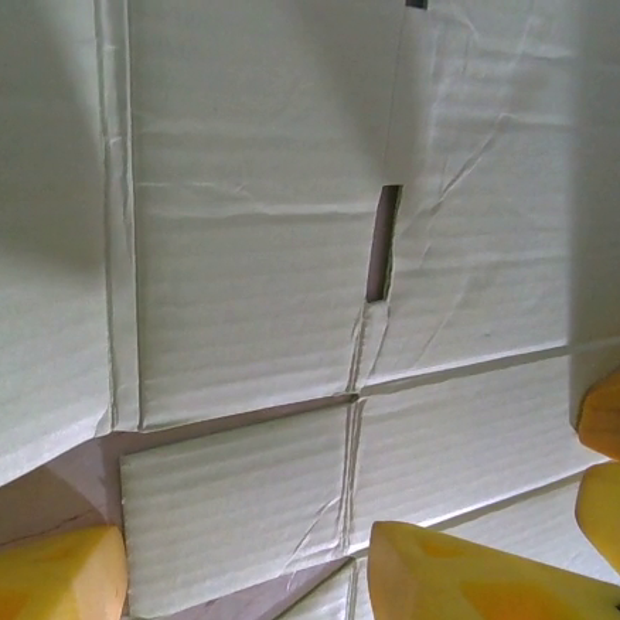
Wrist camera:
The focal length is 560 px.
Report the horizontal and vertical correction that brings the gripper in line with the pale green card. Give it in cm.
right 0 centimeters, then up 4 centimeters
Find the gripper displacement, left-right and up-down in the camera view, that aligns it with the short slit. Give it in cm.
right 2 centimeters, then up 5 centimeters
